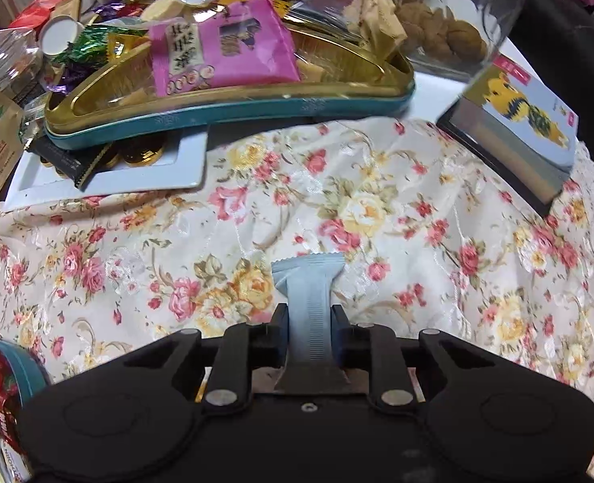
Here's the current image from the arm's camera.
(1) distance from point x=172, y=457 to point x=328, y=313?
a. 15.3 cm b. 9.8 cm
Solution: b.
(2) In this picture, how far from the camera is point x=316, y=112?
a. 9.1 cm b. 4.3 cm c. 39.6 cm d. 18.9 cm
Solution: d.
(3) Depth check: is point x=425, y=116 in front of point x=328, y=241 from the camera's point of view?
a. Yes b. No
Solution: b.
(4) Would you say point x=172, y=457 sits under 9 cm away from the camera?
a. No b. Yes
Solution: b.
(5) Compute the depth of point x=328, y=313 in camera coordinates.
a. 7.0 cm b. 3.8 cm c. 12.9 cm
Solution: c.
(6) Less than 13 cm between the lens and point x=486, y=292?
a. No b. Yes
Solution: a.
